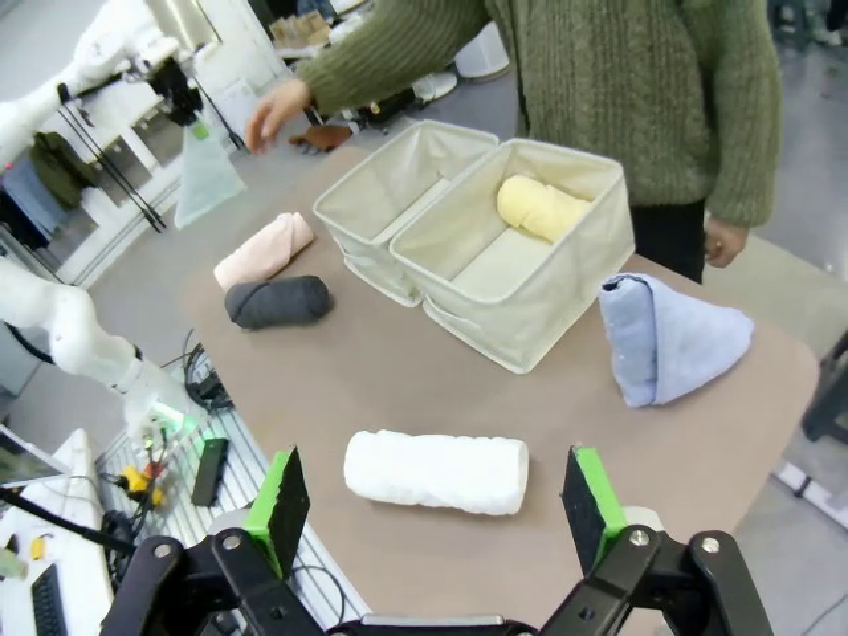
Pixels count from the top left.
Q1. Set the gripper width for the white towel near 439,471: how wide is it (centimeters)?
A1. About 8.2 cm

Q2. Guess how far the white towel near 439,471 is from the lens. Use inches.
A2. About 19.4 in

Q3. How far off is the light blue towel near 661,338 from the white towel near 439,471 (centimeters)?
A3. About 26.7 cm

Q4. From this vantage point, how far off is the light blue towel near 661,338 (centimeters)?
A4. About 43.7 cm

